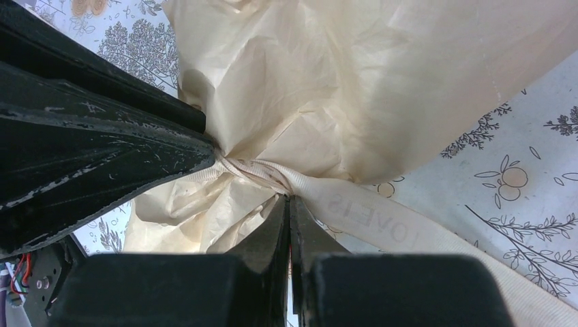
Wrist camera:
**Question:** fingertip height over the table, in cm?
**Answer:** roughly 4.3 cm

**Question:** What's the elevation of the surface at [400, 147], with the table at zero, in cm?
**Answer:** roughly 4.0 cm

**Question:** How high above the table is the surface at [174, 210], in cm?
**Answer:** roughly 7.2 cm

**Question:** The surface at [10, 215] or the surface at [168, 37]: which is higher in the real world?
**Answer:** the surface at [10, 215]

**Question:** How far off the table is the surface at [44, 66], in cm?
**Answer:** roughly 13.2 cm

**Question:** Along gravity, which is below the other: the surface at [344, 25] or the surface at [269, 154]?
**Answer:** the surface at [269, 154]

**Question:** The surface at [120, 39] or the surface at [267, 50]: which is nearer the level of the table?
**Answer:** the surface at [120, 39]

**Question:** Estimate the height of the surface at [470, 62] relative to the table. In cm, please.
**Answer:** roughly 5.9 cm

